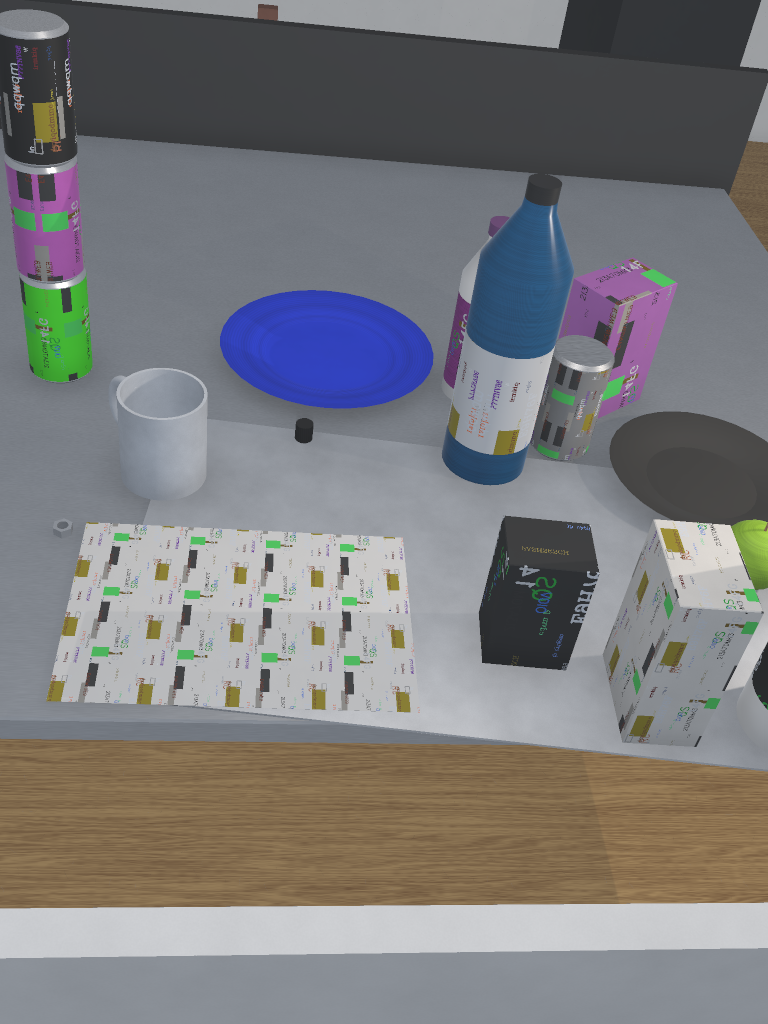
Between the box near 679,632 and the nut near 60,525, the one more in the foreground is the box.
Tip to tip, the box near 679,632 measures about 0.19 metres.
